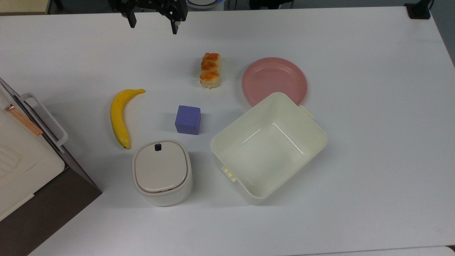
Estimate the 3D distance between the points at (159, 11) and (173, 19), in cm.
3.2
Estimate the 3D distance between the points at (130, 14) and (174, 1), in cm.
12.1
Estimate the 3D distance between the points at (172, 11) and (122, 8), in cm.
10.0
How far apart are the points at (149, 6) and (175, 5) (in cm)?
5.7
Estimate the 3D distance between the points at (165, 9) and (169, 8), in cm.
1.0
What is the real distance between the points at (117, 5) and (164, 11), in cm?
9.9
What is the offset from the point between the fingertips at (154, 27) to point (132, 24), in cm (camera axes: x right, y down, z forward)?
-4.4, -0.3, -1.2
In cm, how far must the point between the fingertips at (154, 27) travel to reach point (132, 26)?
4.6
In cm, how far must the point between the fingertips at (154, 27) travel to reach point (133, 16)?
4.7
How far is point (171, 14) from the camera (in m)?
0.62
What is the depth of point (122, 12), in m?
0.64
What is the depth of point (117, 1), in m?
0.64
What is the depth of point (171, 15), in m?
0.62
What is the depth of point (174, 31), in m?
0.67
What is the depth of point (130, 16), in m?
0.66
